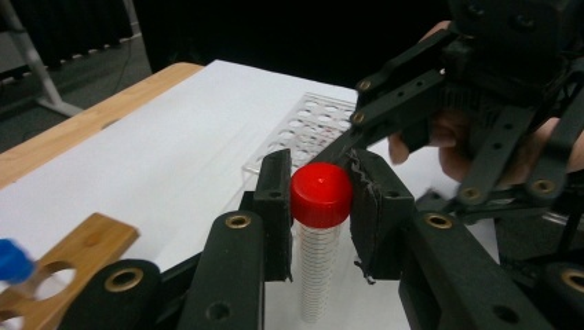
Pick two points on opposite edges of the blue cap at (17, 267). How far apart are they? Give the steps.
Real size ~ 1.8 cm
Edge pixels: (17, 246), (17, 283)
Size in the image = 283 - 246 = 37 px
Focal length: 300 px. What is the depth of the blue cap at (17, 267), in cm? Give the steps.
Distance from the camera = focal length * real size / size in the image = 300 * 1.8 / 37 = 14.6 cm
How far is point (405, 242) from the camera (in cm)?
7.2
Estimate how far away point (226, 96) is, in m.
0.497
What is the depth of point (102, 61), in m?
2.035
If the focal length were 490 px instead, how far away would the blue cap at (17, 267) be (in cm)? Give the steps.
Distance from the camera = focal length * real size / size in the image = 490 * 1.8 / 37 = 23.8 cm
